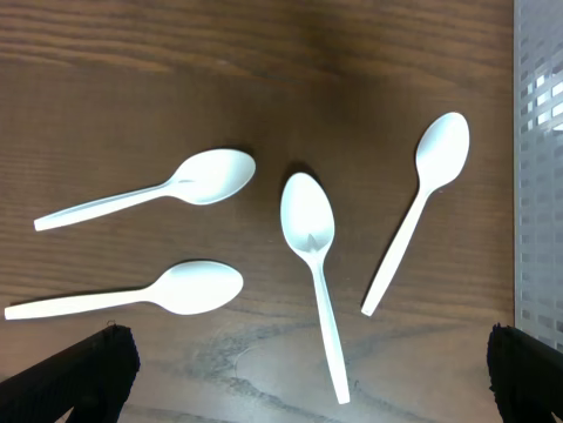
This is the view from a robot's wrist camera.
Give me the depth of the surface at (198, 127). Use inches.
I'd say 11.5 in.

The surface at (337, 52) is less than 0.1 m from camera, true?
no

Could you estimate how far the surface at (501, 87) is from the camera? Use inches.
It's about 11.4 in away.

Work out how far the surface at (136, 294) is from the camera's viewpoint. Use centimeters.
28.2 cm from the camera.

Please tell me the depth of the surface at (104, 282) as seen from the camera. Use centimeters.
The camera is 28.5 cm from the surface at (104, 282).

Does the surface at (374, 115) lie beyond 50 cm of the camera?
no

